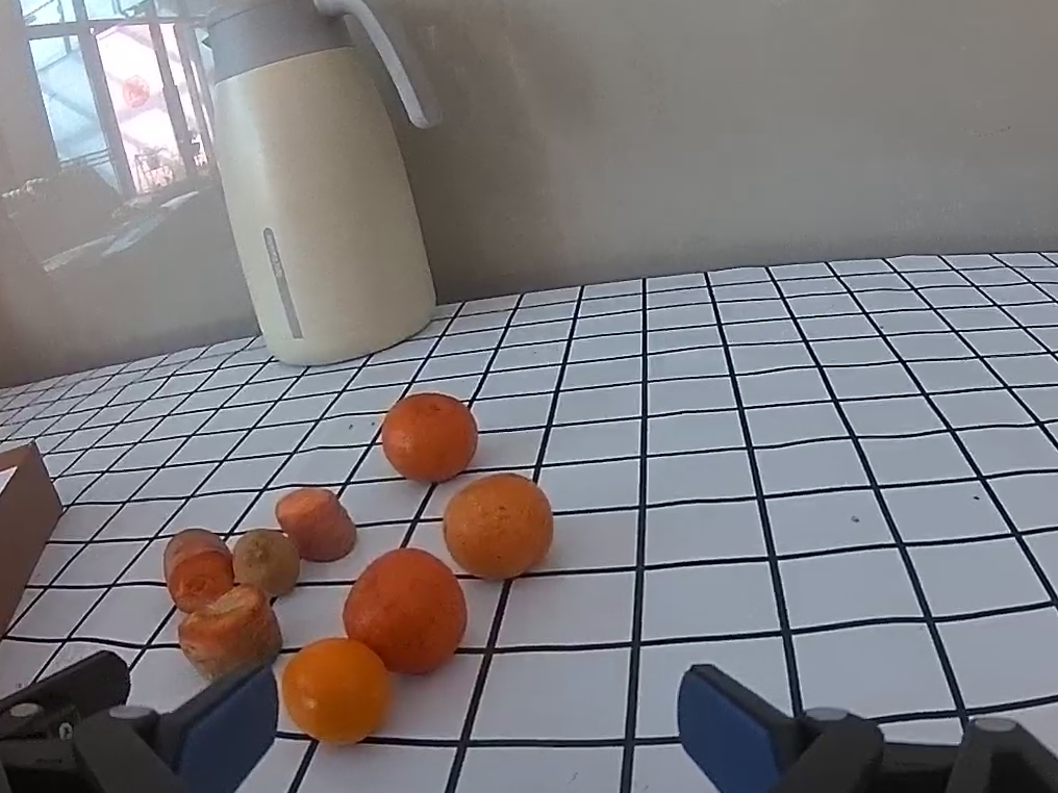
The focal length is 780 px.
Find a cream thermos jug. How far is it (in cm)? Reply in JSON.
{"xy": [317, 190], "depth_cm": 47.8}
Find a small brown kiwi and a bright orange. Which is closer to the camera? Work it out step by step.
Small brown kiwi: at (265, 557), depth: about 28.9 cm
Bright orange: at (403, 609), depth: about 22.8 cm
Comparison: 22.8 < 28.9
Closer to the camera: bright orange
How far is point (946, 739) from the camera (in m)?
0.171
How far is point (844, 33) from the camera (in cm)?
46.0
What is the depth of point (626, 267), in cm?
59.1
